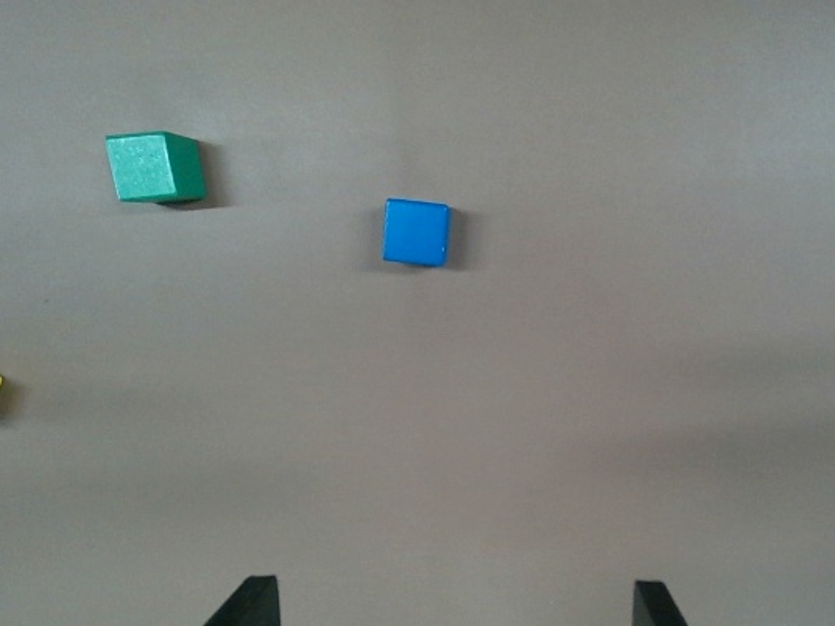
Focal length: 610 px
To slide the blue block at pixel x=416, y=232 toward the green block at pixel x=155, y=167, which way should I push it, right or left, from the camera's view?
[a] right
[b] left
b
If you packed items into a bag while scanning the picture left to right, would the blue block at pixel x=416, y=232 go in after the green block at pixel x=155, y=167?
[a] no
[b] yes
b
